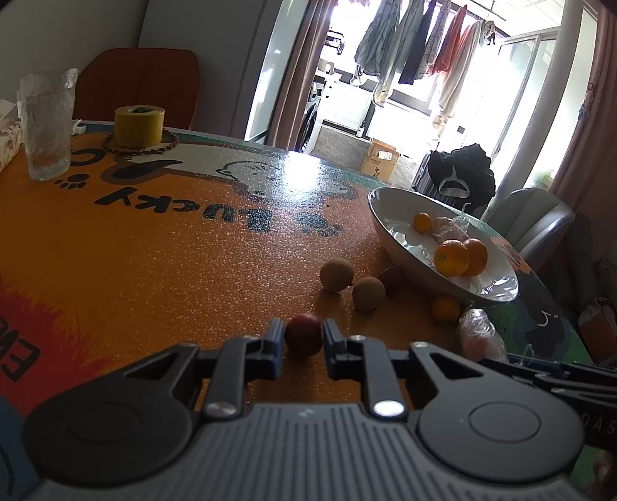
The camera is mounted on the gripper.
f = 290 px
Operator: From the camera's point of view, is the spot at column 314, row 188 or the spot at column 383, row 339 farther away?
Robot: The spot at column 314, row 188 is the farther one.
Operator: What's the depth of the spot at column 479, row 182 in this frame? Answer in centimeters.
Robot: That's 131.2 cm.
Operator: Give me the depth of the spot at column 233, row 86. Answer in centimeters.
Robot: It's 79.3 cm away.
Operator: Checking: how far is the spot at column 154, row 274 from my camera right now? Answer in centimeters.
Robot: I'd estimate 17.9 cm.
